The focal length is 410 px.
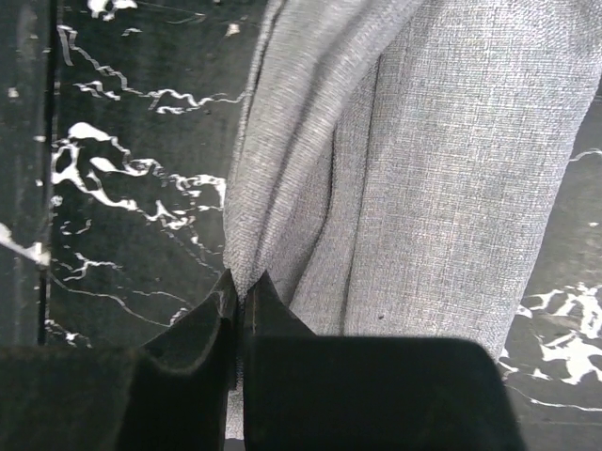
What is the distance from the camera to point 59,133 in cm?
21.5

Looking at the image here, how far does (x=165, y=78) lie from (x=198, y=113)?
0.95 inches

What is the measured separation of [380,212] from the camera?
0.532ft

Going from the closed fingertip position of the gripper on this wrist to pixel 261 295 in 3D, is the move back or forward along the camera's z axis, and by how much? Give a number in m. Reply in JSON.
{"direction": "back", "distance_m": 0.036}

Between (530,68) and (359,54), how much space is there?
0.058m

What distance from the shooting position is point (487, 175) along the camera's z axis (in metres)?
0.155

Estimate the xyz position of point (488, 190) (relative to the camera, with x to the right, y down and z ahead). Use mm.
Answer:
(69, -13, 156)

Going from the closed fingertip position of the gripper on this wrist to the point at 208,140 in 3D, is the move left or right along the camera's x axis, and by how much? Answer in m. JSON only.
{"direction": "left", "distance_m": 0.024}

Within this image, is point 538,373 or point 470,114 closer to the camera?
point 470,114

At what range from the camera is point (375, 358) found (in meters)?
0.033

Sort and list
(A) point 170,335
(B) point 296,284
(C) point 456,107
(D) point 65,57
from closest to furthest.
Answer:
(A) point 170,335, (C) point 456,107, (B) point 296,284, (D) point 65,57

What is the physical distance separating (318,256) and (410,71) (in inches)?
3.02

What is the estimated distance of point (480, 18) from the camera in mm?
144

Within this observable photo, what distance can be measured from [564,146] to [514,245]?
39mm

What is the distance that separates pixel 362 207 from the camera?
0.162 meters

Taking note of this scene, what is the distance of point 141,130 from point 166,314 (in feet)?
0.335

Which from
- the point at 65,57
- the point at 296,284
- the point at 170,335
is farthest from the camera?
the point at 65,57

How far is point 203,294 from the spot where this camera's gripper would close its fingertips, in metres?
0.077

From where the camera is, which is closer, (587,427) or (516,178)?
(516,178)

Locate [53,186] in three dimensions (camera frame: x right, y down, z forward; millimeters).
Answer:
(-145, -23, 225)

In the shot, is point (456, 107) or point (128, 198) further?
point (128, 198)

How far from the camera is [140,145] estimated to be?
0.204 m

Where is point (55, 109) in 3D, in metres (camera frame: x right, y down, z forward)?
(-0.135, -0.064, 0.212)

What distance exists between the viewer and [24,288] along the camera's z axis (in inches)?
9.90

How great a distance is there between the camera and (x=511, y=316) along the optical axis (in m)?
0.175

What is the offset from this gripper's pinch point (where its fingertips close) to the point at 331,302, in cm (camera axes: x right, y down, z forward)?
(3.3, 1.3, 2.6)
